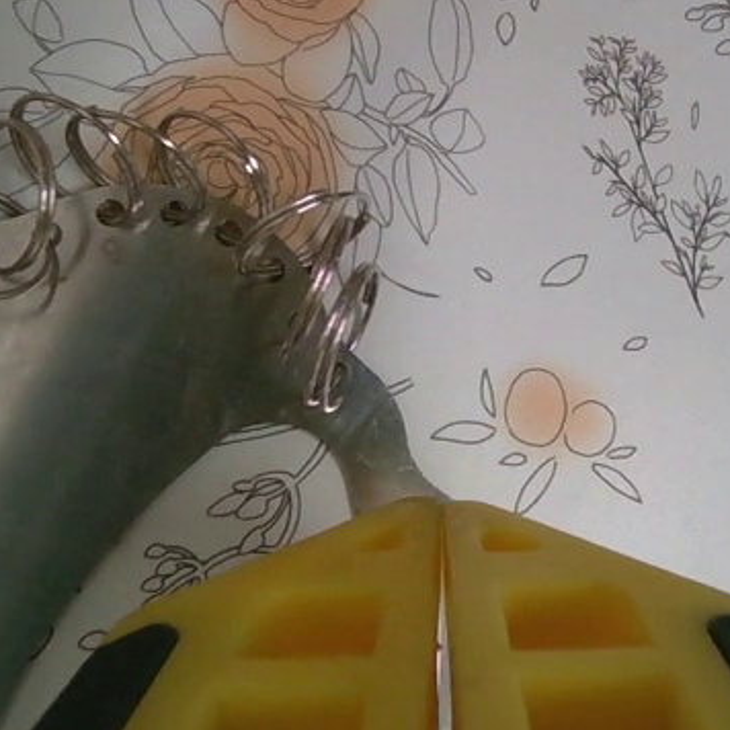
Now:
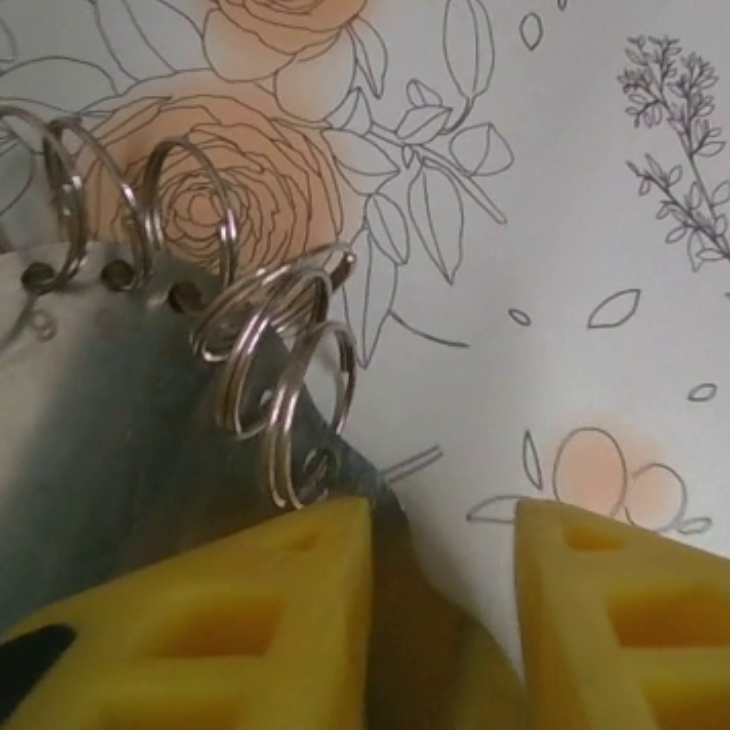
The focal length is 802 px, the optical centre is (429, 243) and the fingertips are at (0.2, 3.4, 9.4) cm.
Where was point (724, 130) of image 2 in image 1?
[670, 120]
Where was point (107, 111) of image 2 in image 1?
[140, 87]
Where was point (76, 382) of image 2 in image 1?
[141, 298]
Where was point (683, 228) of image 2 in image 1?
[628, 204]
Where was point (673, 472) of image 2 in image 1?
[606, 408]
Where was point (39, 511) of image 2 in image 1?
[112, 396]
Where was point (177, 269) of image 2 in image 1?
[224, 210]
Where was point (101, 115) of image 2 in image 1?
[135, 91]
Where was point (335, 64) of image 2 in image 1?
[334, 53]
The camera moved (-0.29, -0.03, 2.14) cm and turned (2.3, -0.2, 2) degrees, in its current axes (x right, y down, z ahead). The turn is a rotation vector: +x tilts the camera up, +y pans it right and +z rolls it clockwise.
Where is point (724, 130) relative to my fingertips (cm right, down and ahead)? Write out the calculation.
In image 1: (670, 120)
Lens distortion: small
Without the rotation = (670, 120) rotated by (-2.3, 0.2, -2) degrees = (668, 144)
Disparity in x = 668 - 724 = -56 px
Pixels from centre = 668 - 429 = 239 px
Depth = (focal length × move right - pixels from centre × move ahead) / disparity = (802 × (-0.29) - 239 × 2.14) / (-56) = (-232.58 - 511.46) / (-56) = -744.04 / (-56) = 13.3 cm
Right of the camera = (x - centre x) × depth / focal length = (724 - 429) × 13.3 / 802 = 4.9 cm
Down from the camera = (y - centre y) × depth / focal length = (130 - 243) × 13.3 / 802 = -1.9 cm
Offset = (right, down, depth) - fingertips = (4.9, -1.9, 13.3) - (0.2, 3.4, 9.4) = (4.7, -5.3, 3.9) cm
Between the fingers? no
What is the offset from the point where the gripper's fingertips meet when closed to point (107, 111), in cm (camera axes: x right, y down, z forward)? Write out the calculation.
In image 1: (140, 87)
Lens distortion: small
Without the rotation = (140, 87) rotated by (-2.3, 0.2, -2) degrees = (140, 130)
Disparity in x = 140 - 107 = 33 px
Pixels from centre = 140 - 429 = -289 px
Depth = (focal length × move right - pixels from centre × move ahead) / disparity = (802 × (-0.29) - (-289) × 2.14) / 33 = (-232.58 - (-618.46)) / 33 = 385.88 / 33 = 11.7 cm
Right of the camera = (x - centre x) × depth / focal length = (107 - 429) × 11.7 / 802 = -4.7 cm
Down from the camera = (y - centre y) × depth / focal length = (111 - 243) × 11.7 / 802 = -1.9 cm
Offset = (right, down, depth) - fingertips = (-4.7, -1.9, 11.7) - (0.2, 3.4, 9.4) = (-4.9, -5.3, 2.3) cm
Between the fingers? no
